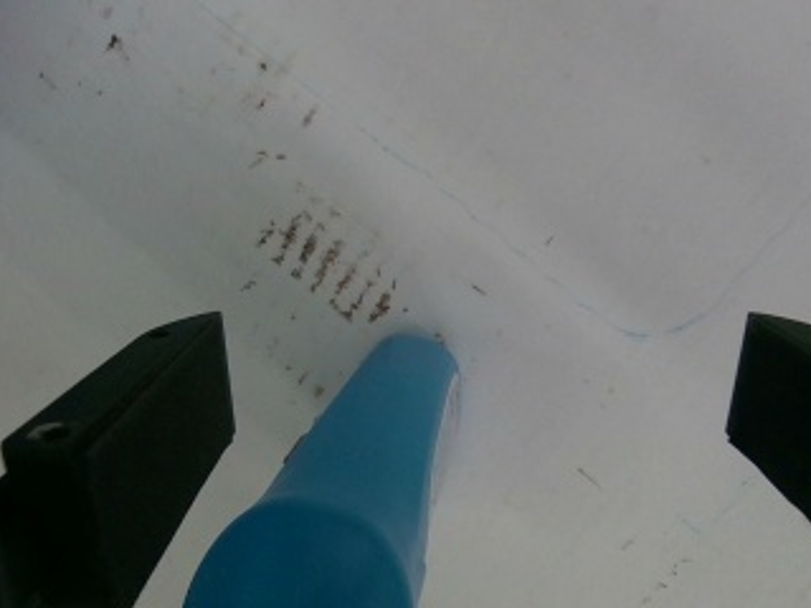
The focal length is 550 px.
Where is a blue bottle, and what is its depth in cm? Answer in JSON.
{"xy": [323, 551], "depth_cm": 11.3}
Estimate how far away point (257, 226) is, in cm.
26.9
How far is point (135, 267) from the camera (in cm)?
28.1
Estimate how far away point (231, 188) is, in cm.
26.7
